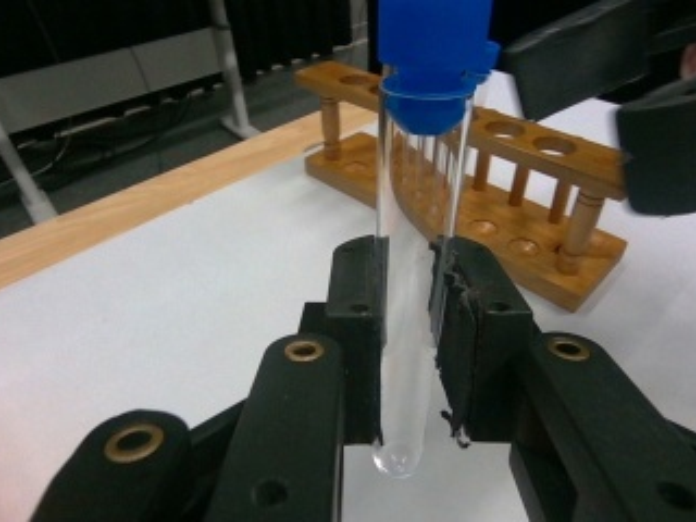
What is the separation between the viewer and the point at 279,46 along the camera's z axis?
2339 mm

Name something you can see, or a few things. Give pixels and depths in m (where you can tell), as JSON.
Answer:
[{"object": "wooden rack", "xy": [512, 185]}, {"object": "blue cap", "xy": [433, 61], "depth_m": 0.056}]

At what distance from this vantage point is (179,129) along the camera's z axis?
1.956 meters

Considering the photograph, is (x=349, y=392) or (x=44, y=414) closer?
(x=349, y=392)

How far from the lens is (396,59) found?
0.058 m

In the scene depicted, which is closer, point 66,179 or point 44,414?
point 44,414

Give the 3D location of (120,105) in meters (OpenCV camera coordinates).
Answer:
(-0.946, -0.649, 1.992)

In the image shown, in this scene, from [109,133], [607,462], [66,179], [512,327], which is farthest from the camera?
[109,133]

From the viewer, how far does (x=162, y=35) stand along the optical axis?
1868mm

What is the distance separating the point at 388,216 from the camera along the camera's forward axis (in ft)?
0.238

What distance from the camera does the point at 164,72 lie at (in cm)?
164.2

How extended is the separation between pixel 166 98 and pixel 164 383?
2.121 meters

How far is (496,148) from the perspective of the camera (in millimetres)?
256

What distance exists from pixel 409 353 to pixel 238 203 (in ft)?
1.020

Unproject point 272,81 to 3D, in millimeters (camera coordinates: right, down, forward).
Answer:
(-365, -877, 2318)

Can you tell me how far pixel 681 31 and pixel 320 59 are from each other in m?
2.550

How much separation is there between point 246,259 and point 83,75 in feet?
4.892

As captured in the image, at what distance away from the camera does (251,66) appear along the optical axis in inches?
89.84
